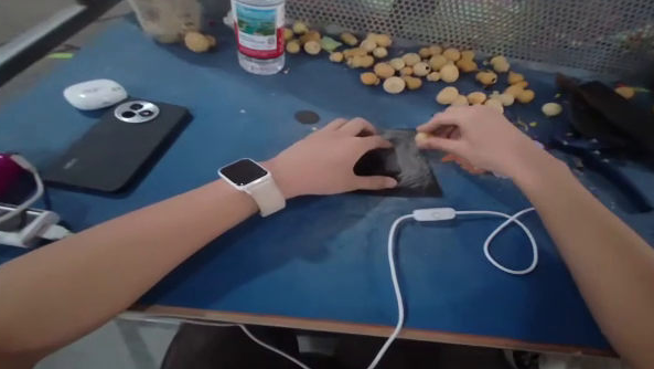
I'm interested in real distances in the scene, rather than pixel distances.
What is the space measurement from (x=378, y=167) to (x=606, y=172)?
12.47 inches

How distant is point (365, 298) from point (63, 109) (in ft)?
1.432

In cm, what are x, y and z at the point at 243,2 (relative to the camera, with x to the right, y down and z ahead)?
(-9.4, -27.5, 39.5)

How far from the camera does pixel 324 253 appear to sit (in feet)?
1.079

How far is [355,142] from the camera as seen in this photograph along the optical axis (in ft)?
1.170

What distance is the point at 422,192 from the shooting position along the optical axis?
38.4cm

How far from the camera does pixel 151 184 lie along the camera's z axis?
361 millimetres

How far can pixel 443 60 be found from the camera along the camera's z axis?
536 mm

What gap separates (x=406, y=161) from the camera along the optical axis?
412 mm

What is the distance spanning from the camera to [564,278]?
1.094 feet

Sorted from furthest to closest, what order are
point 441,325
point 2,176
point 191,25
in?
point 191,25 → point 2,176 → point 441,325

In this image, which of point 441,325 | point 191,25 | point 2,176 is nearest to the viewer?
point 441,325

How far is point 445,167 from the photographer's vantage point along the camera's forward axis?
41.2cm

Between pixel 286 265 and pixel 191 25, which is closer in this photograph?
pixel 286 265

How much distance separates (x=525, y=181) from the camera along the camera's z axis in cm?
32.6

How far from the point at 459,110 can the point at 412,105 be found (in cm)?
11.4

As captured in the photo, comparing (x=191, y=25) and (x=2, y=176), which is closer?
(x=2, y=176)

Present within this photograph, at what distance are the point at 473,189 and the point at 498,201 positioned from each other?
0.033 meters

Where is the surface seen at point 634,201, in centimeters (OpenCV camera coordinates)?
(38.9, 2.8, 41.2)

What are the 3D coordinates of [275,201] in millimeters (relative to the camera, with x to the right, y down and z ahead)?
(-43, 19, 294)

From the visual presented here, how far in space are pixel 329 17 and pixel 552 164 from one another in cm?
85.4

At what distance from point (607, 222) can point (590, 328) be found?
130mm
